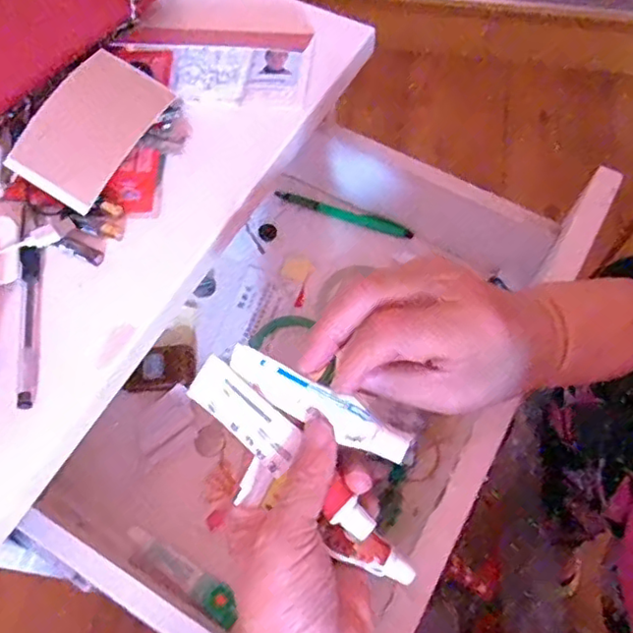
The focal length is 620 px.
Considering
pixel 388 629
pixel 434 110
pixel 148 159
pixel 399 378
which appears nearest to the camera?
pixel 399 378

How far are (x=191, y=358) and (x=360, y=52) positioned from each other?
0.932 ft

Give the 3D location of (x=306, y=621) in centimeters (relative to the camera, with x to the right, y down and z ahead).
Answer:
(-0.5, 12.9, 26.5)

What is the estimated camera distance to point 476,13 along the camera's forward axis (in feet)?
3.512

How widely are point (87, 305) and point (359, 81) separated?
0.947m

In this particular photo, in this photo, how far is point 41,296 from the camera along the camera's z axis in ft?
1.233

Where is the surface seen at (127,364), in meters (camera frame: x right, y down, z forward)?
(-0.113, 0.028, 0.366)

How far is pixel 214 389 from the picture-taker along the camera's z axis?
31.0cm

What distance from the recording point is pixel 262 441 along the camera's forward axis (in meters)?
0.304

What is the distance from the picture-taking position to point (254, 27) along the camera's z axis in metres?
0.490

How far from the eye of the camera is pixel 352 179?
0.564m

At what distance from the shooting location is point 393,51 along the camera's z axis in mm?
1129

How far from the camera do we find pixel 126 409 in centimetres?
49.9

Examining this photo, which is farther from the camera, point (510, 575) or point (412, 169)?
point (510, 575)

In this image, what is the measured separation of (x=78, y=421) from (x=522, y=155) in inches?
39.67

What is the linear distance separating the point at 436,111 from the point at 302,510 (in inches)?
41.30

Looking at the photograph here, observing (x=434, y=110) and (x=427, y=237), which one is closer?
(x=427, y=237)

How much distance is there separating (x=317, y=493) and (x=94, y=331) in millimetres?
174

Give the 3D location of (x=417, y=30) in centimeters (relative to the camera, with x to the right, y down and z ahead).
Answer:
(17.9, -51.0, 109.5)

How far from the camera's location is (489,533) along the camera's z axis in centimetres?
64.4

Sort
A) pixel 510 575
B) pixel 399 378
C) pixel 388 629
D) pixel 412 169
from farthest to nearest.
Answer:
pixel 510 575 > pixel 412 169 > pixel 388 629 > pixel 399 378

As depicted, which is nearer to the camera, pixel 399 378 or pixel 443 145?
pixel 399 378

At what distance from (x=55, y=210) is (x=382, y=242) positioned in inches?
11.39
